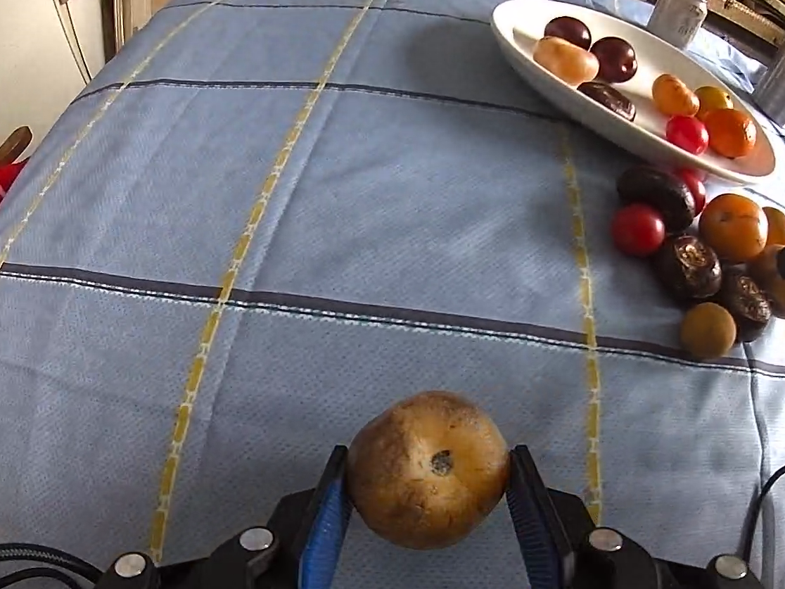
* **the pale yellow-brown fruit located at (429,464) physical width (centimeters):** 4
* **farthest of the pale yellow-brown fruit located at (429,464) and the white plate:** white plate
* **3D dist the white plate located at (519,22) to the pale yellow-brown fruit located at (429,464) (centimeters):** 35
